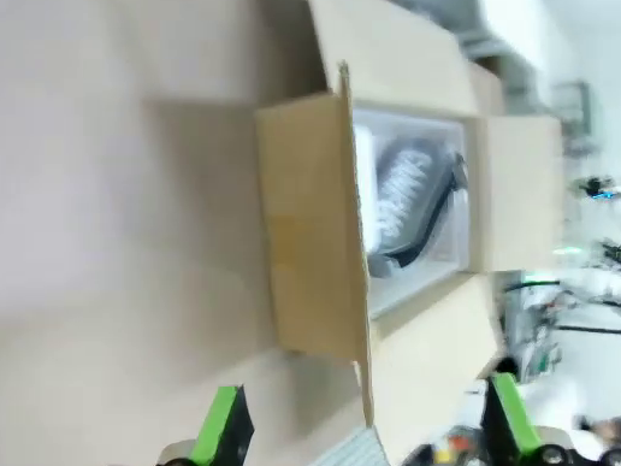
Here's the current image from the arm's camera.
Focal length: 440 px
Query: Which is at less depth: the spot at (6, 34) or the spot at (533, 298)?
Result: The spot at (6, 34)
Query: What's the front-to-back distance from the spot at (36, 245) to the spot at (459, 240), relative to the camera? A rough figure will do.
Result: Approx. 14in
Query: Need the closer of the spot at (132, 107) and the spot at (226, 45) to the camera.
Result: The spot at (132, 107)
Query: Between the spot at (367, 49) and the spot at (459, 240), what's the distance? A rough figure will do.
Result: Approx. 13in
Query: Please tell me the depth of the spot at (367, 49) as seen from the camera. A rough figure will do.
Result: Approx. 16in
